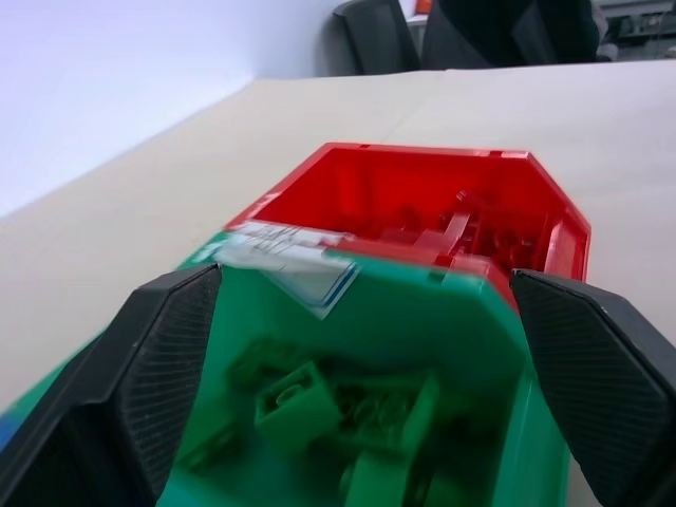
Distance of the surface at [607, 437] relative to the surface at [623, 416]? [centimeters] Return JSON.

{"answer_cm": 0.6}

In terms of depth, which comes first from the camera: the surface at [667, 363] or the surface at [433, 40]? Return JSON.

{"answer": "surface at [667, 363]"}

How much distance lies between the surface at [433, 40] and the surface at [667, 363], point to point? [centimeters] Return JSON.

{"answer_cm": 103.5}

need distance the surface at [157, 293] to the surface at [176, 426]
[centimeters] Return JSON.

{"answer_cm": 2.4}

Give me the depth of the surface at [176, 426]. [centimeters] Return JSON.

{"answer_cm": 7.4}

